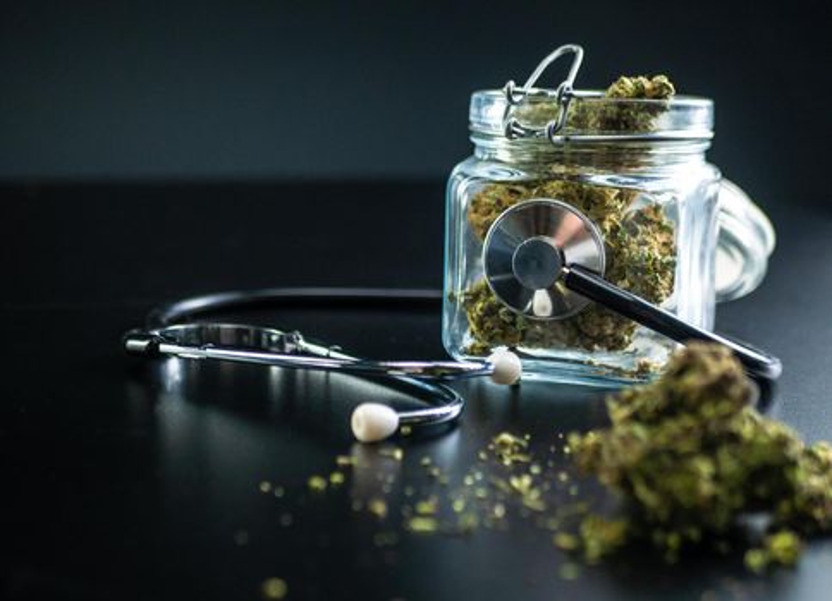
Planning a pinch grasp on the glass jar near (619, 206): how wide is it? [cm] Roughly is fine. 11cm
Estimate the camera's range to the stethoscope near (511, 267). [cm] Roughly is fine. 85cm
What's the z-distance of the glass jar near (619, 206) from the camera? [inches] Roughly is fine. 33in
